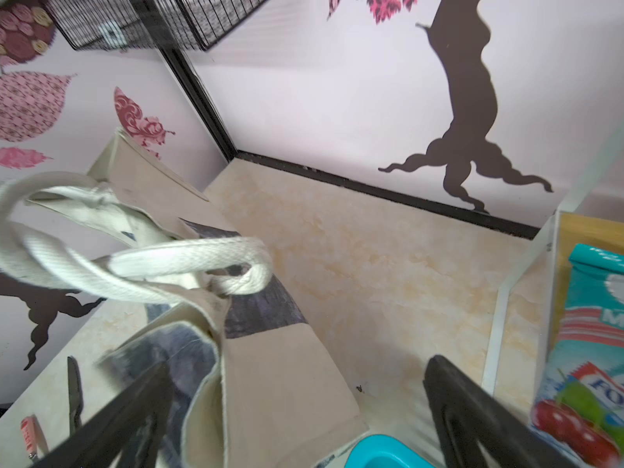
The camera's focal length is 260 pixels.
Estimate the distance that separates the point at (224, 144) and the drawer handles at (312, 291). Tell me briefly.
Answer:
I can't see the drawer handles here.
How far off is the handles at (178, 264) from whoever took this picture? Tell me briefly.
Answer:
The handles at (178, 264) sits about 5.6 in away.
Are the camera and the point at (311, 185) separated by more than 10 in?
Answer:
yes
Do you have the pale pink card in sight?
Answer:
no
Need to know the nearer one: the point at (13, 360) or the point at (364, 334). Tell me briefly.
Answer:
That would be the point at (364, 334).
